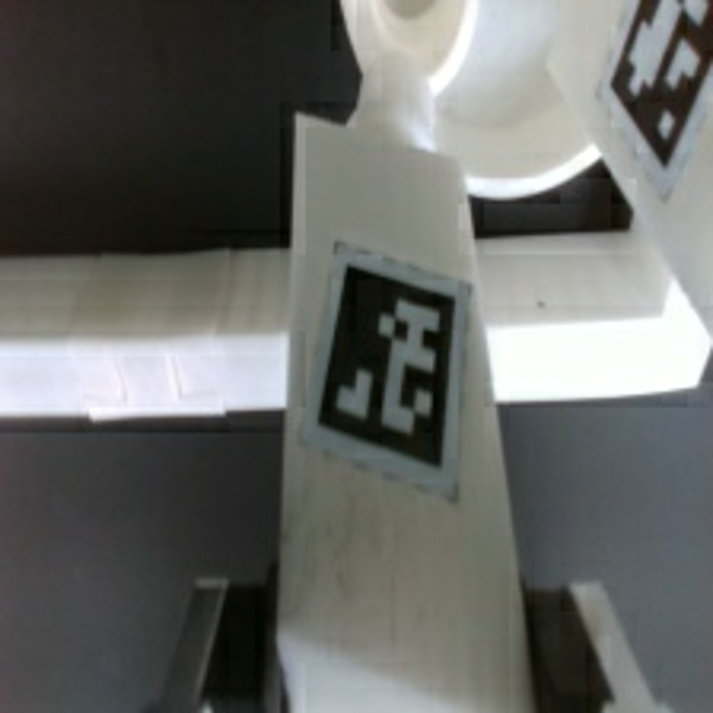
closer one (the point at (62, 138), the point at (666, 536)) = point at (62, 138)
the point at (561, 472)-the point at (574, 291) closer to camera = point at (574, 291)
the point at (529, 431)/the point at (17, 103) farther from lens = point at (529, 431)
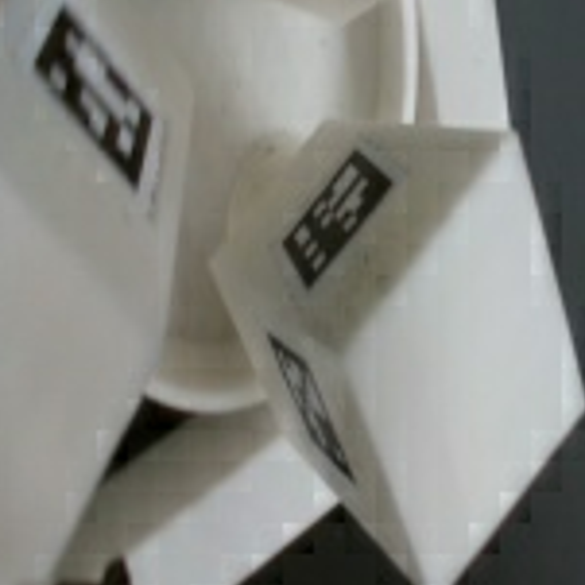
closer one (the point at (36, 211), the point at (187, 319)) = point at (36, 211)
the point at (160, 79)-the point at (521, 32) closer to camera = point at (160, 79)
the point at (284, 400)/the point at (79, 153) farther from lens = point at (284, 400)
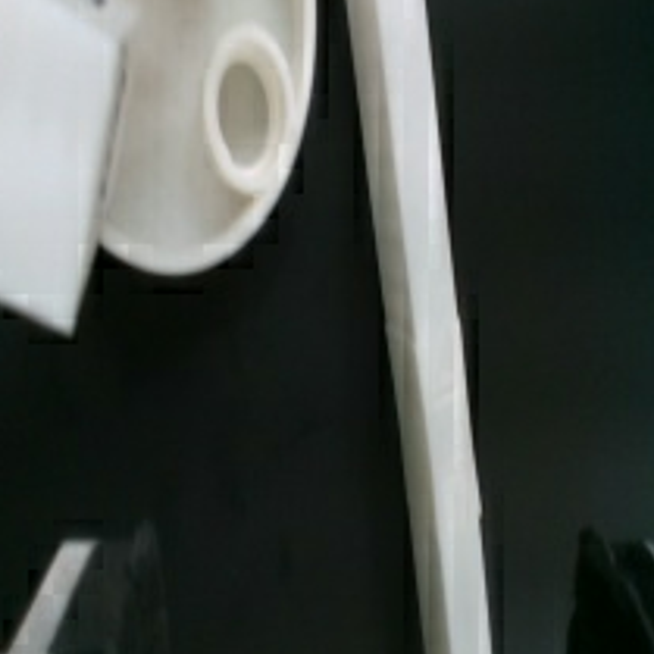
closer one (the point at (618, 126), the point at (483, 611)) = point at (483, 611)
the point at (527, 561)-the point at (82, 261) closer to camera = point at (82, 261)
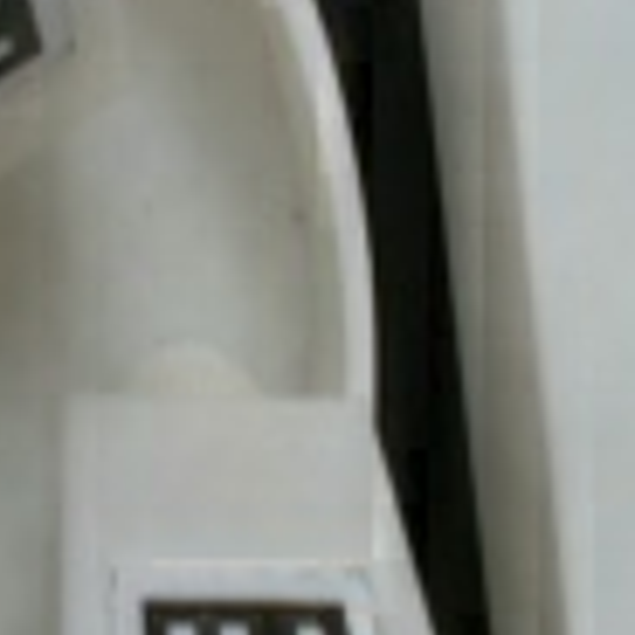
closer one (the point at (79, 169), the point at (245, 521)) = point at (245, 521)
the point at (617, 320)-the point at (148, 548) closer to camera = point at (148, 548)
